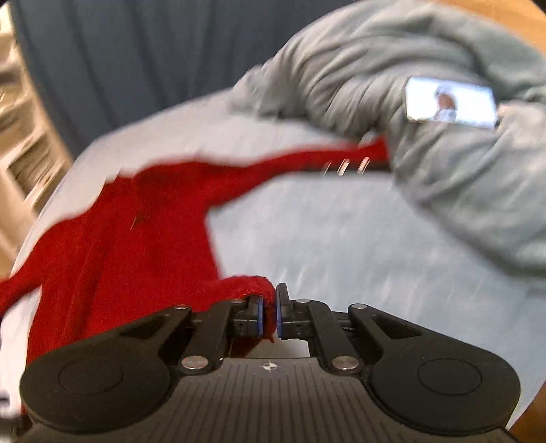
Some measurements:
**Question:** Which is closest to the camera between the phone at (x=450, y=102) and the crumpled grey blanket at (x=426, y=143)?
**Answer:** The phone

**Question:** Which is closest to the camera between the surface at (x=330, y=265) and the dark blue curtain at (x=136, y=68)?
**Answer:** The surface at (x=330, y=265)

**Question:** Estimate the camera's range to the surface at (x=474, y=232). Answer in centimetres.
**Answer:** 28.7 centimetres

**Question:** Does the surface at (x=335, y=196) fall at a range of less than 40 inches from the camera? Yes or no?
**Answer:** Yes

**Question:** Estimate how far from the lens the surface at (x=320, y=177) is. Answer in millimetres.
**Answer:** 469 millimetres

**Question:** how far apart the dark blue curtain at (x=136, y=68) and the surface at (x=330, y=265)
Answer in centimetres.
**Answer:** 128.0 centimetres

